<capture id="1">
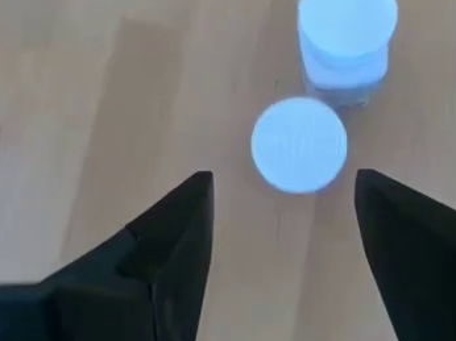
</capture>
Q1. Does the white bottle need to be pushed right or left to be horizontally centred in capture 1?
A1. left

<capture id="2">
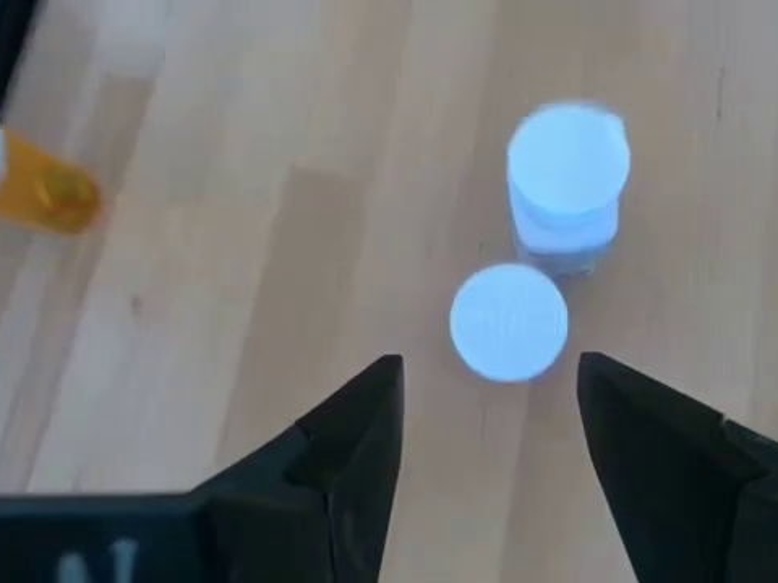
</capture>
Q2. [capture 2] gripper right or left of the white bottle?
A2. left

